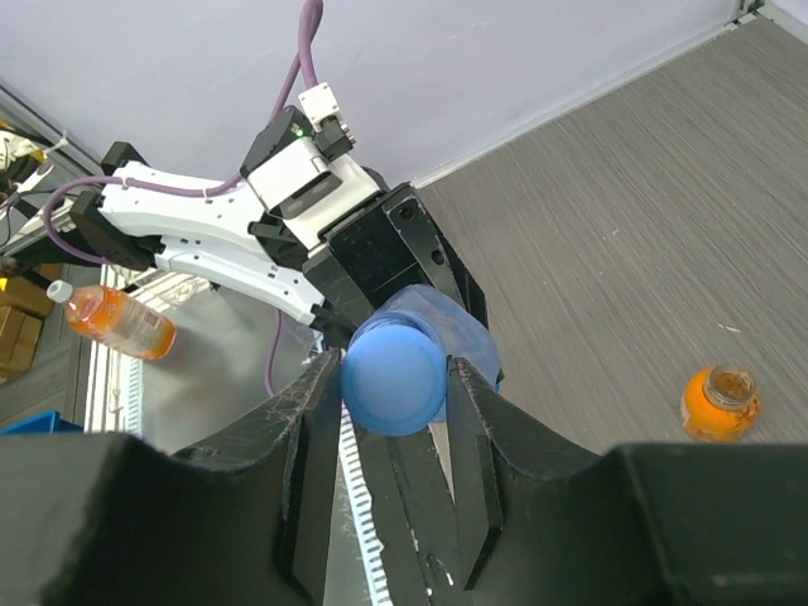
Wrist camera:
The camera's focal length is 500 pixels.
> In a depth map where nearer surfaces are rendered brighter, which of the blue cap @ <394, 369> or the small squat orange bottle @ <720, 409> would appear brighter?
the blue cap
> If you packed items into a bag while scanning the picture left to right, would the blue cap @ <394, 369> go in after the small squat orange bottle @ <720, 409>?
no
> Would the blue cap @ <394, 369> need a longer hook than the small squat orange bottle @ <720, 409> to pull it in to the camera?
no
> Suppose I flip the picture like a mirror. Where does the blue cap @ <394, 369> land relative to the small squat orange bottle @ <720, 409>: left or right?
right
